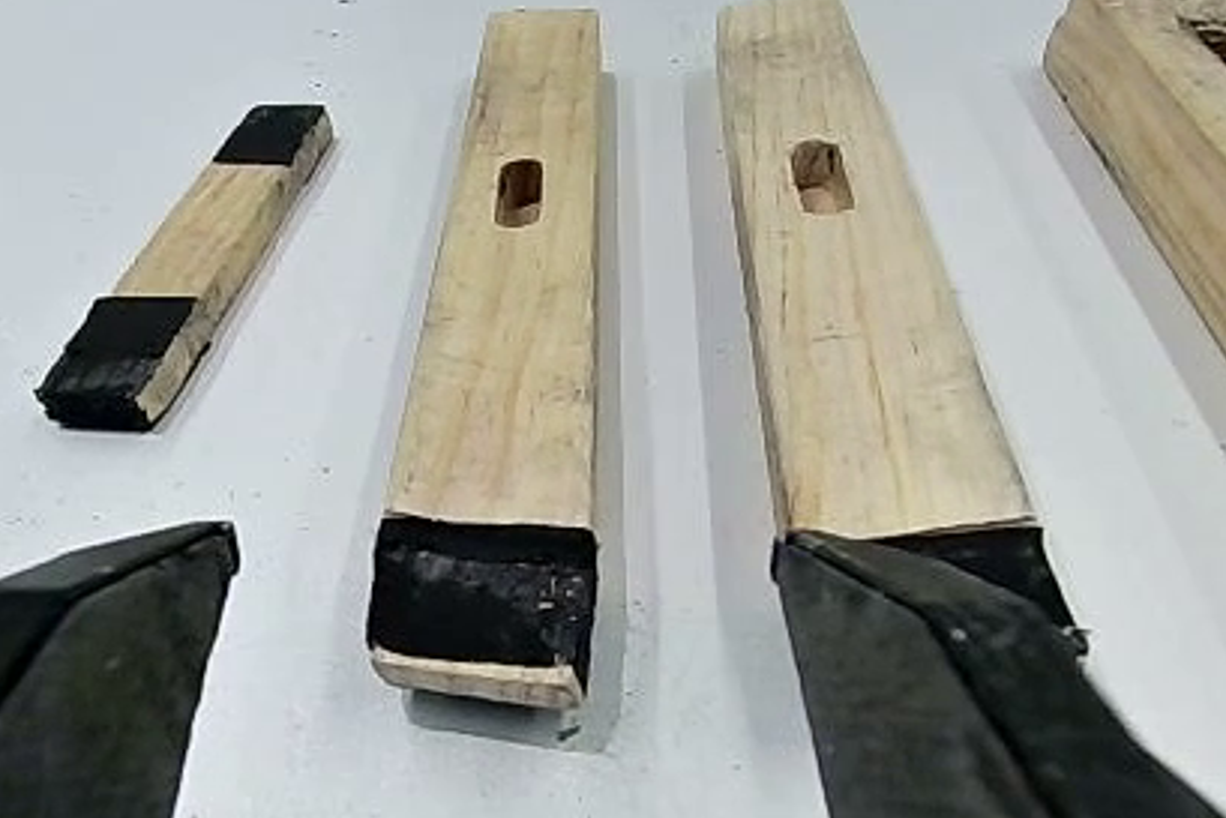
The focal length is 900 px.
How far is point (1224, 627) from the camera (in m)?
0.145
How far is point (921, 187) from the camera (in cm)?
23.7
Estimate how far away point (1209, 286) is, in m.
0.190
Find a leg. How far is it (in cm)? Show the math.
Pixel: (502, 316)
Edges: (413, 360), (598, 376)
Size in pixels = √((598 − 413)² + (376 − 360)²) = 186 px
Physical size ≈ 3.6 cm
Distance from the camera = focal length × physical size ÷ size in pixels = 900 × 3.6 ÷ 186 = 17.4 cm
